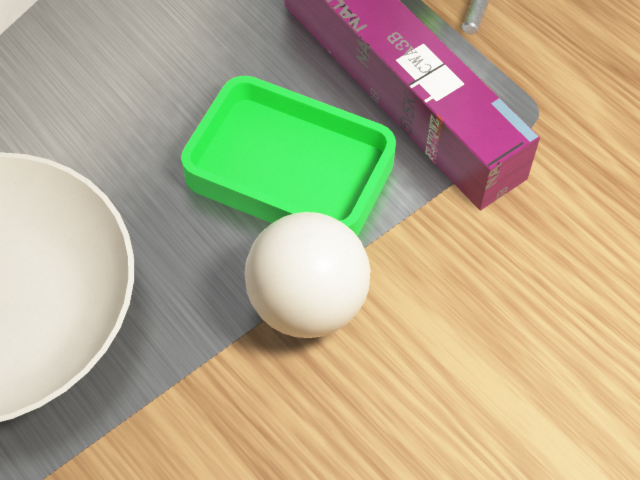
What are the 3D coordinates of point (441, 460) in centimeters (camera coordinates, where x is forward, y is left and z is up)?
(57.2, -6.3, -11.4)

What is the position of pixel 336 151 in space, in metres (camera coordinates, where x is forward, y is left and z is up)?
(0.665, -0.010, 0.053)

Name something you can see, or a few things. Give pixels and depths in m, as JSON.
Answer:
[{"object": "tray", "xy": [287, 155], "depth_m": 0.663}]

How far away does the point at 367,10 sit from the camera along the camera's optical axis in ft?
2.186

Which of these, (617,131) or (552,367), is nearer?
(552,367)

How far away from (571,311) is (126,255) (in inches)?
9.73

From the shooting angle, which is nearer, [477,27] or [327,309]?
[327,309]

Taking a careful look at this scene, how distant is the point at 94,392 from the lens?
1.935 feet

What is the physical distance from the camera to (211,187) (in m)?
0.639

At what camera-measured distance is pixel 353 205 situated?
64.6 cm

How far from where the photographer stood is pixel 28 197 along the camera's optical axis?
2.082 feet

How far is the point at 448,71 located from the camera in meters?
0.643

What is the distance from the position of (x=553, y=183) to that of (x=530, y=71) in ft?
0.278

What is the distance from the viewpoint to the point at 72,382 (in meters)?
0.560

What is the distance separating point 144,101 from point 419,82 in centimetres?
17.3

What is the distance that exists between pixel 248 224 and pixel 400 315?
0.104 m

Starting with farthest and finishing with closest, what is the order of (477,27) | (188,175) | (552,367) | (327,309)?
1. (477,27)
2. (188,175)
3. (552,367)
4. (327,309)

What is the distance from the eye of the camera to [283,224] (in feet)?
1.877
